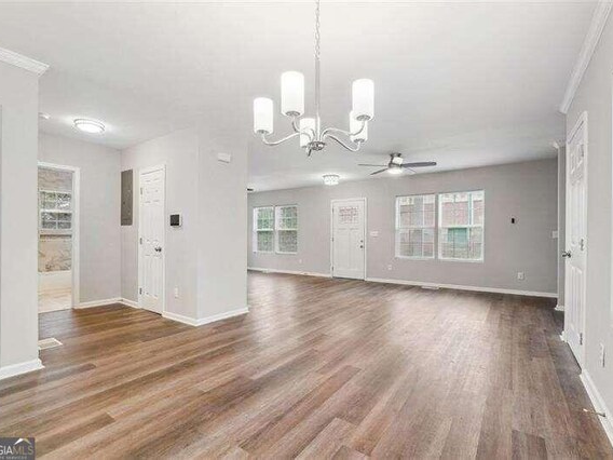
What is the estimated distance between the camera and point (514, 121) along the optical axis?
375 cm

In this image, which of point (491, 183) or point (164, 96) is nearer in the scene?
point (164, 96)

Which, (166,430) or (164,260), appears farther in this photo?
(164,260)

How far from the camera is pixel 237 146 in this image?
450 centimetres

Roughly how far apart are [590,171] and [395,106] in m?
1.82

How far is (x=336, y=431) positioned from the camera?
5.95ft

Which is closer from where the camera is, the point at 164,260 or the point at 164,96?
the point at 164,96

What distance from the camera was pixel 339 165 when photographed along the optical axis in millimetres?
6264

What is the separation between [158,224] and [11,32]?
105 inches

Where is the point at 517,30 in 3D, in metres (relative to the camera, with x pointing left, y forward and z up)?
(-1.45, 2.07, 1.37)

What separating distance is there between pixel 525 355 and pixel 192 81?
4.09m

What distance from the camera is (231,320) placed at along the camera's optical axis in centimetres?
419

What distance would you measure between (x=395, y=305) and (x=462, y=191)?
3.12m

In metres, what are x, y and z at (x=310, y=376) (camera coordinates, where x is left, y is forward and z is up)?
(-0.03, 2.54, -1.21)

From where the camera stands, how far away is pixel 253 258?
10.0 metres

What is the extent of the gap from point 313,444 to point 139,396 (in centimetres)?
135

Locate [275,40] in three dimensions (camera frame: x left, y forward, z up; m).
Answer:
(0.22, 2.21, 1.36)

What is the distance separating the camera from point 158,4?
1904mm

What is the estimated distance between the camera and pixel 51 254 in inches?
270

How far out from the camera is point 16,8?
199cm

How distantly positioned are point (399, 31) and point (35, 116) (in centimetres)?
306

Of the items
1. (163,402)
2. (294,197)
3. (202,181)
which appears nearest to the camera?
(163,402)

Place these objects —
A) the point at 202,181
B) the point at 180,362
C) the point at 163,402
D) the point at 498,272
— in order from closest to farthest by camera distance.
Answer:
the point at 163,402 → the point at 180,362 → the point at 202,181 → the point at 498,272
